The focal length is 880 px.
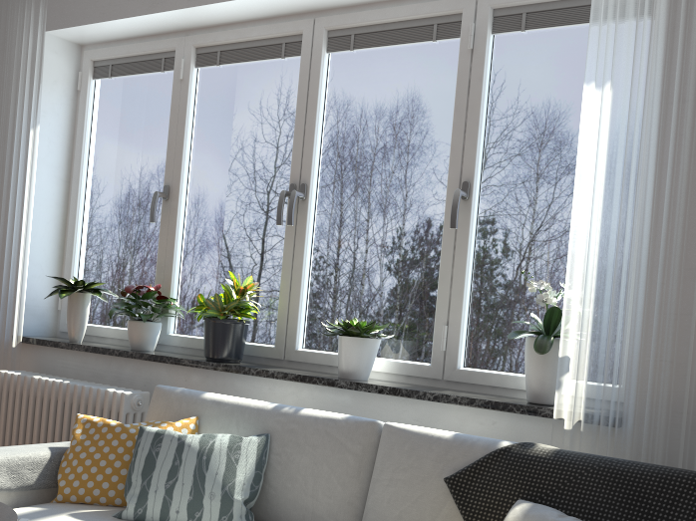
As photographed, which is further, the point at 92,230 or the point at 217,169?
the point at 92,230

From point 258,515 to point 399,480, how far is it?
1.81ft

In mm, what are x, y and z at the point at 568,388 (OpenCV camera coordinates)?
(682, 394, 2698)

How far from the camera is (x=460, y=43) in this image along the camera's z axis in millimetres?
3398

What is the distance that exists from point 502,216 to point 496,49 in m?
0.63

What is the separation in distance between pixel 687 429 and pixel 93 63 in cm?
346

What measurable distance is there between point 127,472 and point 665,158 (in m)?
2.00

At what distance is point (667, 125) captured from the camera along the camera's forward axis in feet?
8.59

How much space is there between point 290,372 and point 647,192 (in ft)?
4.97

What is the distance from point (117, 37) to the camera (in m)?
4.48

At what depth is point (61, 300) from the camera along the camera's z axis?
457 cm

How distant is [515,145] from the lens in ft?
10.7

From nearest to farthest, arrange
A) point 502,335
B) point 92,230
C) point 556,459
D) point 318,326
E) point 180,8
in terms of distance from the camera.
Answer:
1. point 556,459
2. point 502,335
3. point 318,326
4. point 180,8
5. point 92,230

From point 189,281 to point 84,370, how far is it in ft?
2.10

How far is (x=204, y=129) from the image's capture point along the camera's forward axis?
13.7 feet

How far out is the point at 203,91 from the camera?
4195 mm

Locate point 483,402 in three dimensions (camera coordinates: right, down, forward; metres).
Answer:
(0.45, 0.47, 2.91)

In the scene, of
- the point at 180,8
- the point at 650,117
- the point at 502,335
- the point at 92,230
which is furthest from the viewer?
the point at 92,230

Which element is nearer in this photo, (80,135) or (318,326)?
(318,326)

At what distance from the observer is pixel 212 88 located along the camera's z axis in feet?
13.7

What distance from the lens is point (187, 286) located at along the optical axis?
4131 millimetres

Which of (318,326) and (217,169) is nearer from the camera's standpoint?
(318,326)

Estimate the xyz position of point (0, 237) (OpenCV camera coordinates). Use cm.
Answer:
(-171, -11, 441)
